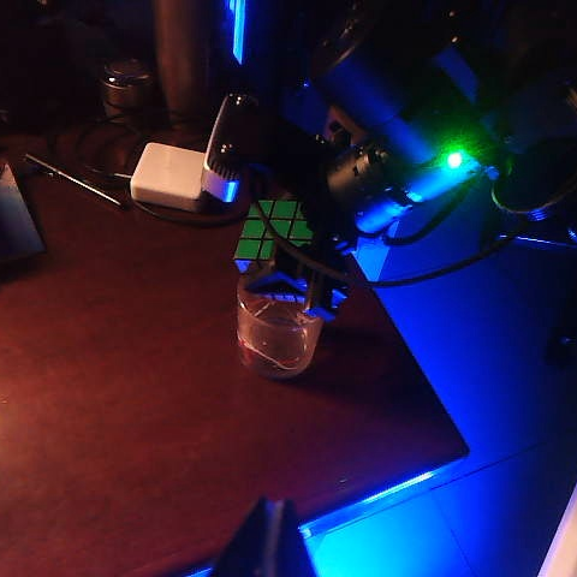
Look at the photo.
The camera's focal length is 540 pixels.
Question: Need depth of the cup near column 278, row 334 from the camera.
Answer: 46.0 cm

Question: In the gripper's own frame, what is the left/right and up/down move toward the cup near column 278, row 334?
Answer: left: 3.5 cm, down: 17.7 cm

